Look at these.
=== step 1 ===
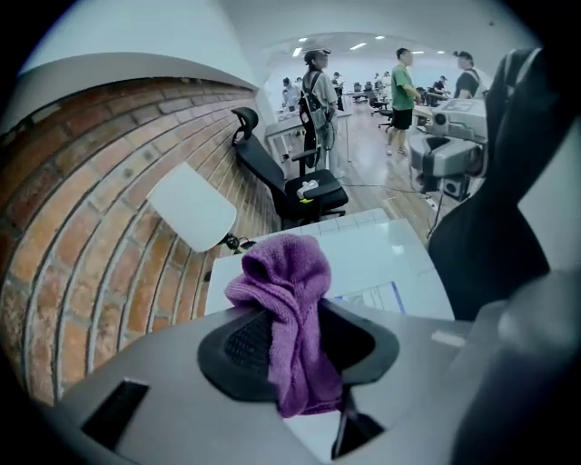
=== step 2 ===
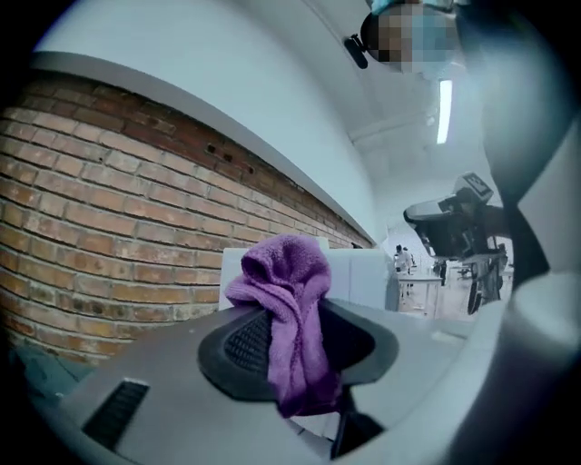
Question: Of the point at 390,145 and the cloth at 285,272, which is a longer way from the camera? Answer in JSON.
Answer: {"estimate": "point at 390,145"}

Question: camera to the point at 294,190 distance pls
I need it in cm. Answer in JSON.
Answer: {"estimate_cm": 82.8}

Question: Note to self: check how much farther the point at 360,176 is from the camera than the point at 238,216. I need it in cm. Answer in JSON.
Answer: {"estimate_cm": 143.4}

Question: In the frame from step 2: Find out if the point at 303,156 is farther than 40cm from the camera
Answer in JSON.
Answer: {"estimate": true}

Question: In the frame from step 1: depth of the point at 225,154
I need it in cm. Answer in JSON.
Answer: {"estimate_cm": 65.2}

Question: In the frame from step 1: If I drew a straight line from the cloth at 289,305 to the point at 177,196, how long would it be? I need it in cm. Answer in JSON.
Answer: {"estimate_cm": 27.8}

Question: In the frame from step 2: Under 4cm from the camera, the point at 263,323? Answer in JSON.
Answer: {"estimate": false}

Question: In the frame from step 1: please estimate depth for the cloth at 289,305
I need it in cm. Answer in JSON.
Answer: {"estimate_cm": 8.8}

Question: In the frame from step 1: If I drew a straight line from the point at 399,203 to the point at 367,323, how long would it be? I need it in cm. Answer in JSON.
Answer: {"estimate_cm": 175.7}

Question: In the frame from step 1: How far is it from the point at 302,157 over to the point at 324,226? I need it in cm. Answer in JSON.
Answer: {"estimate_cm": 91.3}

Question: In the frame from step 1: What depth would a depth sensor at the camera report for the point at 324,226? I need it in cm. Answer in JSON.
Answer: {"estimate_cm": 49.7}

